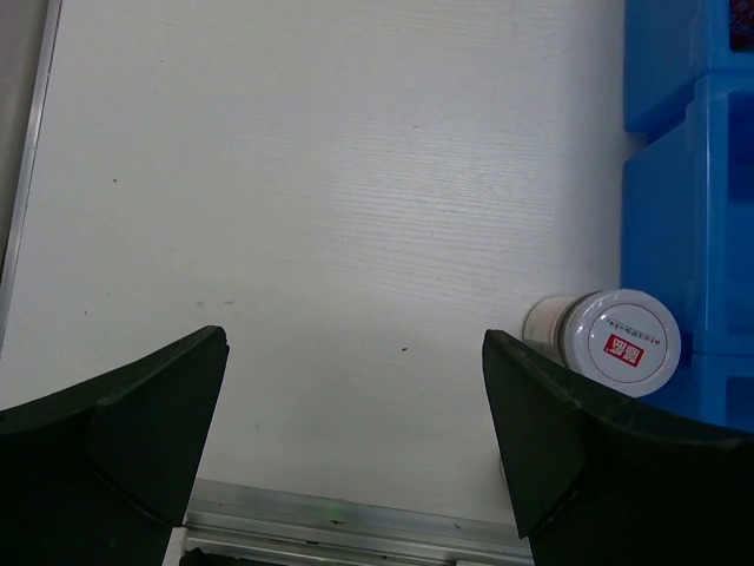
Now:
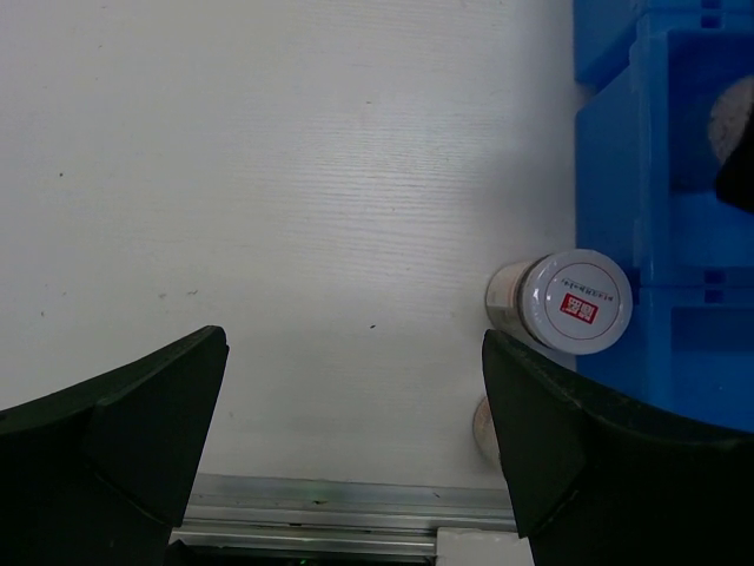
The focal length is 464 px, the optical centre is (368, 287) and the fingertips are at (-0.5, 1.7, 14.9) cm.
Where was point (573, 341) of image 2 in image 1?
[615, 383]
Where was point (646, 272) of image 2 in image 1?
[699, 329]
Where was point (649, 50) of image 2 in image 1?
[708, 110]
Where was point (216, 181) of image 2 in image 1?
[259, 195]
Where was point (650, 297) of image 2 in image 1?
[704, 360]
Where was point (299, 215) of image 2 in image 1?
[338, 233]
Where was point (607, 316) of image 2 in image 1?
[653, 360]
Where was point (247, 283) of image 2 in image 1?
[283, 297]
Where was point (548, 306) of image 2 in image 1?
[591, 346]
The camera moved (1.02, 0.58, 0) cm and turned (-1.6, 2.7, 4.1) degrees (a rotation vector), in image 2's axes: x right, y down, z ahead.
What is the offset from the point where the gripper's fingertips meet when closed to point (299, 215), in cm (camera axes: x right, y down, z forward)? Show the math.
Same point in image 1: (338, 233)
Lens distortion: small
Corrected for the turn = (338, 233) rotated by (1.6, -2.7, -4.1) degrees = (312, 223)
Parallax in x = 312 - 299 = 13 px
Pixels from centre = 312 - 368 = -56 px
Depth = (focal length · move right - pixels from centre · move ahead) / parallax = (464 · 1.02 - (-56) · 0) / 13 = (473.28 - 0) / 13 = 473.28 / 13 = 36.4 cm
Right of the camera = (x - centre x) · depth / focal length = (299 - 368) · 36.4 / 464 = -5.4 cm
Down from the camera = (y - centre y) · depth / focal length = (215 - 287) · 36.4 / 464 = -5.6 cm
Offset = (right, down, depth) - fingertips = (-5.4, -5.6, 36.4) - (-0.5, 1.7, 14.9) = (-4.9, -7.3, 21.5) cm
Would closing now pinch that exact spot? no
